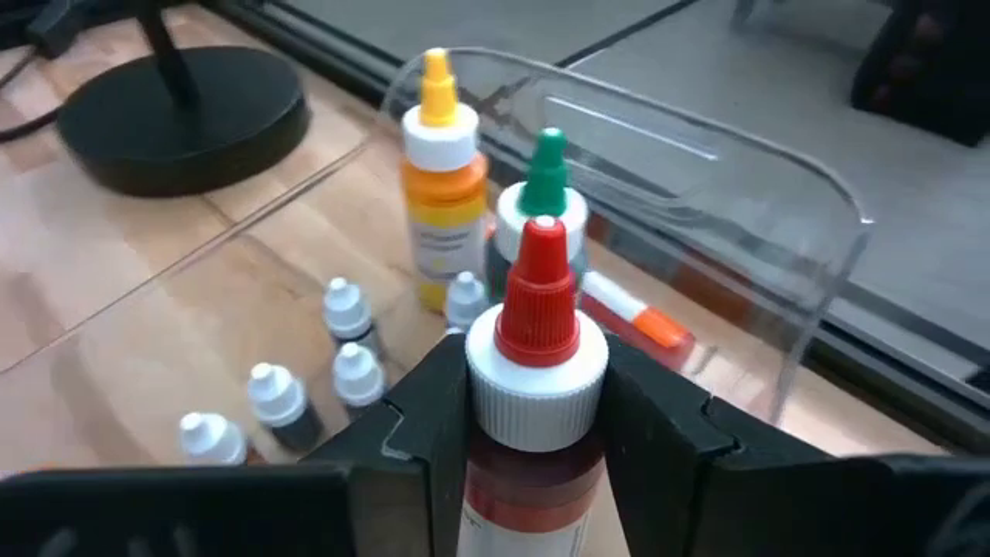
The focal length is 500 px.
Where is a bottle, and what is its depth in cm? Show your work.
Position in the image: (444, 164)
Edges: (402, 180), (486, 180)
Apparent size = 486 - 402 = 84 px
Physical size ≈ 3.2 cm
Depth = focal length * physical size / apparent size = 500 * 3.2 / 84 = 19.0 cm
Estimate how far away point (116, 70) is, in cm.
35.4
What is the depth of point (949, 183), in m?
1.719
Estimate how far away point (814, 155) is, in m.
1.816
